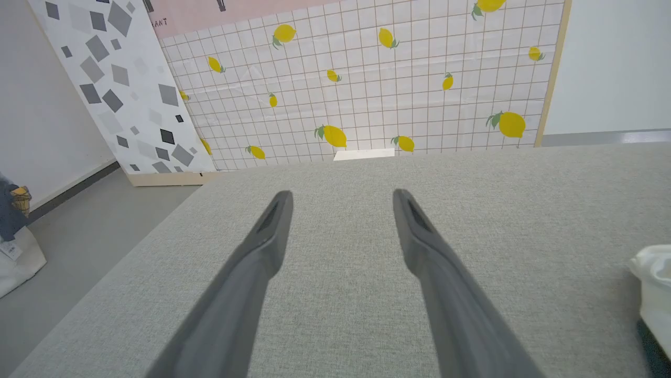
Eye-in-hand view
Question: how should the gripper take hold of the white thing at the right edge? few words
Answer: gently, by its rim

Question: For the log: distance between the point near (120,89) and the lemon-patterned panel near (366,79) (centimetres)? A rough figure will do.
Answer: It comes to 102 cm.

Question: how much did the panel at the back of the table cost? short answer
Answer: can't tell from a photo

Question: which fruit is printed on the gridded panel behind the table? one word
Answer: lemons

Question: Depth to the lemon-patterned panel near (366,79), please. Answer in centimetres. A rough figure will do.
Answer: Its depth is about 86 cm.

